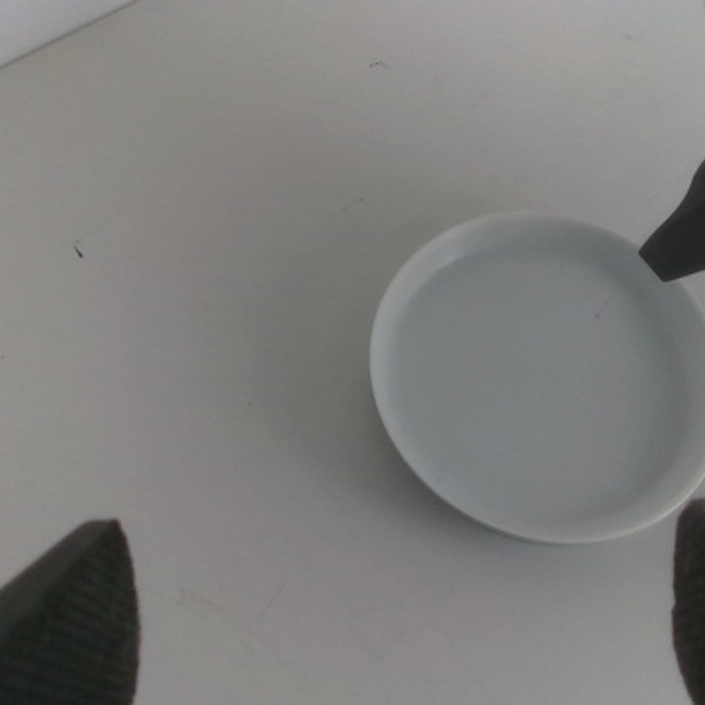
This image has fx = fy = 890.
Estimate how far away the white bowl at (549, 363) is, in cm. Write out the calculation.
Real size ~ 18.7 cm
Edges: (406, 265), (690, 494)
Size in the image = sqrt((690 - 406)**2 + (494 - 265)**2) = 365 px
Depth = focal length * real size / size in the image = 890 * 18.7 / 365 = 45.6 cm
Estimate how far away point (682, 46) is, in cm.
62.9
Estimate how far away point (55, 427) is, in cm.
46.3
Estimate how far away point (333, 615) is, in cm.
42.2
